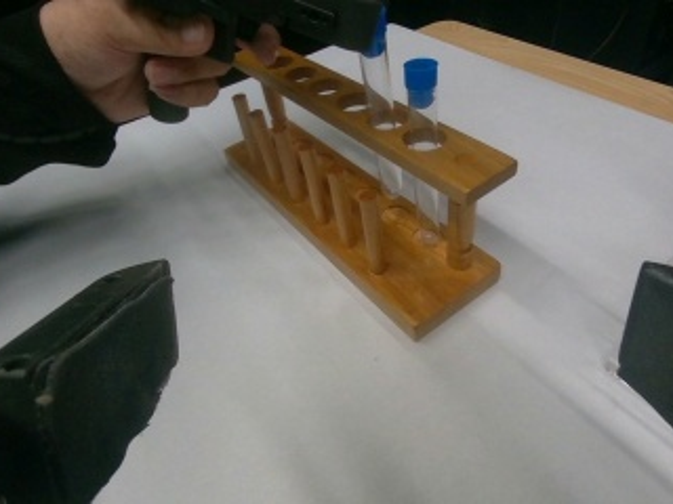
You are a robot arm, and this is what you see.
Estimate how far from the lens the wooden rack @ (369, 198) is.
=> 23.3 cm
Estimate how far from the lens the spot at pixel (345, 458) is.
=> 21.0 cm
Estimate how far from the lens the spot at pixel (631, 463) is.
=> 19.1 cm
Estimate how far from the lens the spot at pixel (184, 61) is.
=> 24.6 cm
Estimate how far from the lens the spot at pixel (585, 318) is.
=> 24.5 cm
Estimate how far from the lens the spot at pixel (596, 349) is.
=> 23.1 cm
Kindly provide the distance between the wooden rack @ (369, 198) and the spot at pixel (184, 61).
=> 12.4 cm
